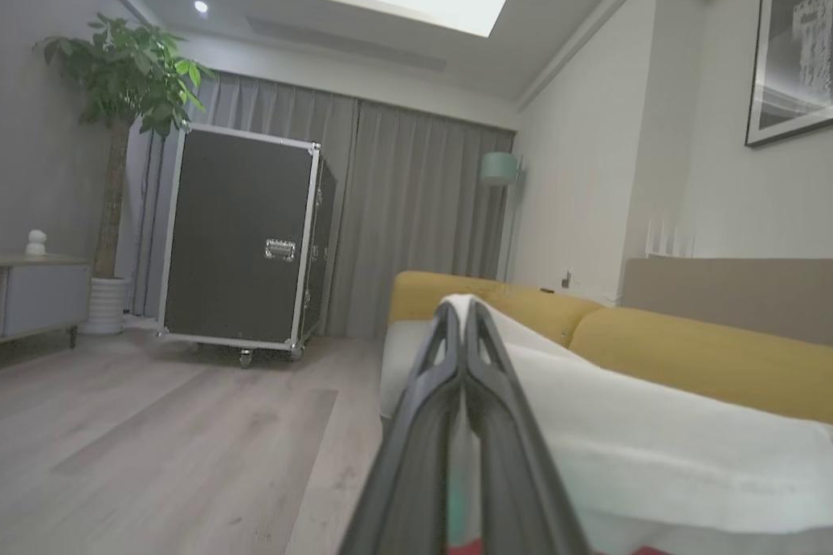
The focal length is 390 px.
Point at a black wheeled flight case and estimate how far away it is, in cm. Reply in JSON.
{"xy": [242, 242], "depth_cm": 209.9}
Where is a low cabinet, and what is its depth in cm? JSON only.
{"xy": [17, 294], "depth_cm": 161.5}
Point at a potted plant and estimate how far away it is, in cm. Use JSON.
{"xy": [125, 65], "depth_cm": 212.9}
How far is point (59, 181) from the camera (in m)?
2.162
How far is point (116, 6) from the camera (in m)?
2.360
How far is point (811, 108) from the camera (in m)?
1.223
